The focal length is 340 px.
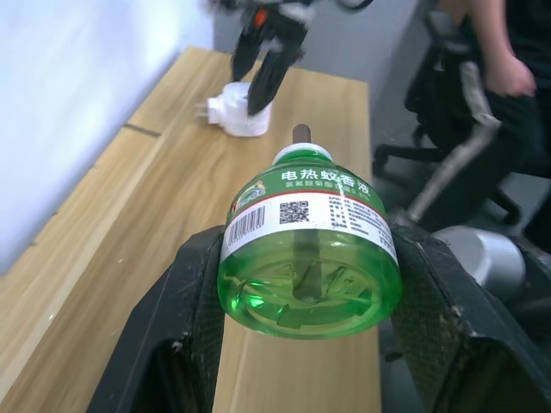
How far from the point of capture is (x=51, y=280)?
24.8 cm

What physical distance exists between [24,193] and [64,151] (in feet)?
0.191

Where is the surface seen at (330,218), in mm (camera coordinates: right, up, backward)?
(11, -2, -70)

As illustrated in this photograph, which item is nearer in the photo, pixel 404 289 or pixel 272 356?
pixel 404 289

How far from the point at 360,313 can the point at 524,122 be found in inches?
40.28

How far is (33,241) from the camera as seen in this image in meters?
0.270

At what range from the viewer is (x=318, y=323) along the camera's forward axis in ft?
0.280

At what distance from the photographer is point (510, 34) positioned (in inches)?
34.71

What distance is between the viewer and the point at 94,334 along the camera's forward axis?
0.225 metres

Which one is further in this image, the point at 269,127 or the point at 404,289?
the point at 269,127

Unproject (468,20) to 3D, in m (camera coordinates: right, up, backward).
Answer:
(0.487, 0.466, -0.839)

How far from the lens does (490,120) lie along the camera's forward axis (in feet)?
2.848

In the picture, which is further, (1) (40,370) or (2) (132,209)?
(2) (132,209)

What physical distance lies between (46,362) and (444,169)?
94.2cm

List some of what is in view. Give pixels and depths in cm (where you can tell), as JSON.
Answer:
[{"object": "seated person", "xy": [504, 60]}, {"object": "bottle", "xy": [306, 249], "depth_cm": 6.7}]

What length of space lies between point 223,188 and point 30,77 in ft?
0.606

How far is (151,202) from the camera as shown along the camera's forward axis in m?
0.312

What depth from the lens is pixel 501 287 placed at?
0.309m
